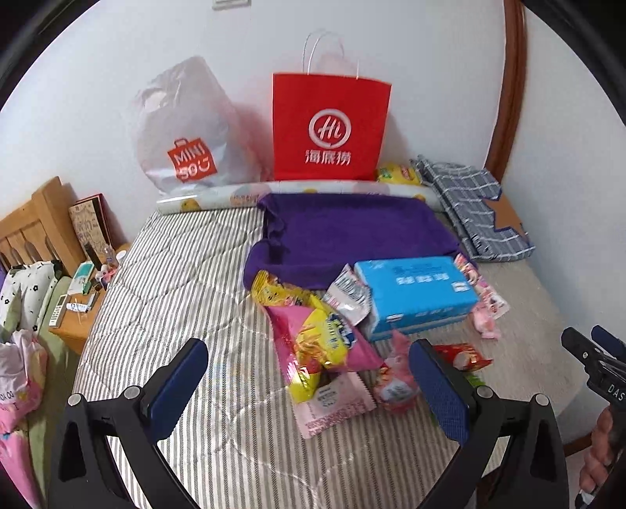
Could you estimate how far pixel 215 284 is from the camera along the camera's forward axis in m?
0.329

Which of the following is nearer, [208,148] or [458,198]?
[208,148]

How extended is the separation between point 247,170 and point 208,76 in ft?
0.723

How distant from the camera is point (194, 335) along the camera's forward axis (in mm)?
269

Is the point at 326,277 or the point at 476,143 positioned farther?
the point at 476,143

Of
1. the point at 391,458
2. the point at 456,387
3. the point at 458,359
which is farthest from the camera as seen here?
the point at 458,359

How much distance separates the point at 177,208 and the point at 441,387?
20.39 inches

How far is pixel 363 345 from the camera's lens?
0.228 m

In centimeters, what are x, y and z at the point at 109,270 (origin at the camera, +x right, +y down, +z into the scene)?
(-60.2, -0.6, 54.3)

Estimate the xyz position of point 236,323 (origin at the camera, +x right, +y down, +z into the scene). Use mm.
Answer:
(-91, 64, 287)

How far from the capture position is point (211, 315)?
0.292m

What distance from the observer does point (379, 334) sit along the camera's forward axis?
260mm

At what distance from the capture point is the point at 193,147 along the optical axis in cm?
37.8

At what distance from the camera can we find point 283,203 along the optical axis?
44.8 cm

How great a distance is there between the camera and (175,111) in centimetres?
29.9

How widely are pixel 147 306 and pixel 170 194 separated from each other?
267 millimetres

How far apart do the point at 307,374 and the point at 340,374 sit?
39mm
